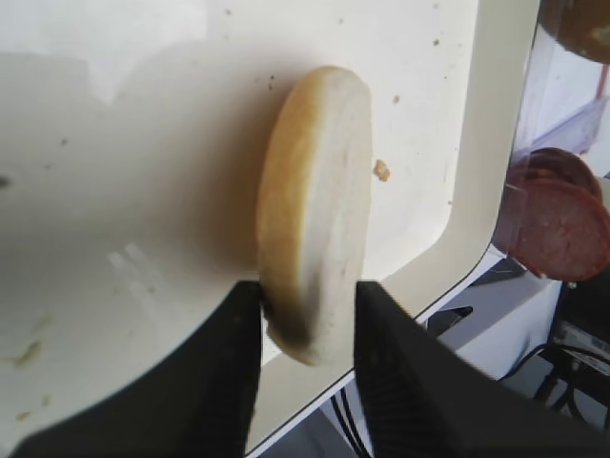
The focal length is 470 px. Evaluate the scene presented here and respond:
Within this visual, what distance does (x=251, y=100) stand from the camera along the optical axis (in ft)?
0.490

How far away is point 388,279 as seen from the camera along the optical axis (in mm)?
257

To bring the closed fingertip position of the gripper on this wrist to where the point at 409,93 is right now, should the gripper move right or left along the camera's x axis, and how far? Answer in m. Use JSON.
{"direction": "right", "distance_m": 0.044}

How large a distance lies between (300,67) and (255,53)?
0.019 m

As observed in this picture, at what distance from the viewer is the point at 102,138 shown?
0.408ft

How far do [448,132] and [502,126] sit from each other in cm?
2.6

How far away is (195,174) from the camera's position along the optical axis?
14.7cm

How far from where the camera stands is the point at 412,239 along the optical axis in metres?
0.259

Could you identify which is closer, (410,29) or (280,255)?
(280,255)

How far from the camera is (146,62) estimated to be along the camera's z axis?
0.124 m

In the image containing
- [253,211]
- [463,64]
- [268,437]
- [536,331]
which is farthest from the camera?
[536,331]

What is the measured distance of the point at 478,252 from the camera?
0.886 feet

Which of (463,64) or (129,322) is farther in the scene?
(463,64)

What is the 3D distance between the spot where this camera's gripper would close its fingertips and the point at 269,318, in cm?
1.2

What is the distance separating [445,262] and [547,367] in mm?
296

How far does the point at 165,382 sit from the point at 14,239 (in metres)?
0.074

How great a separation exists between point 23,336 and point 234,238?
0.070 metres

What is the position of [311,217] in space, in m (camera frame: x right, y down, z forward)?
(0.001, 0.002, 0.117)

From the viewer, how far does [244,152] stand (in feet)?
0.513

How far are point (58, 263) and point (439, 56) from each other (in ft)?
0.552

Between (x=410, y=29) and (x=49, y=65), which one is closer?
(x=49, y=65)

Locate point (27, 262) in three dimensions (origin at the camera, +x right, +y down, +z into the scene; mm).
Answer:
(-74, 15, 125)

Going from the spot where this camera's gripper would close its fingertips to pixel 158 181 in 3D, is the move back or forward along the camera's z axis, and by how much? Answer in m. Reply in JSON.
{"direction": "forward", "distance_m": 0.019}

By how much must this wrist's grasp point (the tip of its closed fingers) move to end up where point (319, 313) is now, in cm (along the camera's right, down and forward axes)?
(0.3, 0.1, 0.6)

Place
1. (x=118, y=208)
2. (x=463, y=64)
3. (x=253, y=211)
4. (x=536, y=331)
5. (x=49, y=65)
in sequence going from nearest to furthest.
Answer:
(x=49, y=65), (x=118, y=208), (x=253, y=211), (x=463, y=64), (x=536, y=331)

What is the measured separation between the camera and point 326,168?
12.2 cm

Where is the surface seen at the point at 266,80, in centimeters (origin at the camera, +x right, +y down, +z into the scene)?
(-1.3, -4.1, 15.0)
